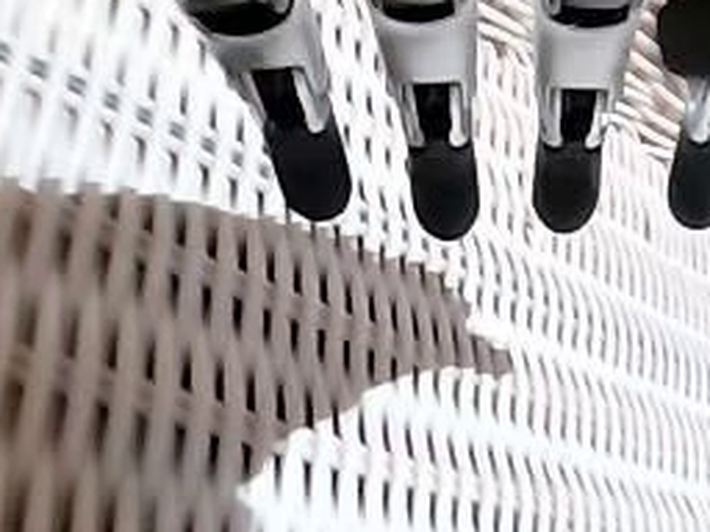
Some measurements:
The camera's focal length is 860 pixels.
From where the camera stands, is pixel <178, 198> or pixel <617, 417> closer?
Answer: Pixel <178, 198> is closest.
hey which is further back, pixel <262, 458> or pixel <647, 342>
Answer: Pixel <647, 342> is deeper.
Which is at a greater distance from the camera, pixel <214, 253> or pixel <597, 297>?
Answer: Pixel <597, 297>, it's more distant.
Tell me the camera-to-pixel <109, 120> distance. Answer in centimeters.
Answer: The camera is 16.7 centimetres from pixel <109, 120>.
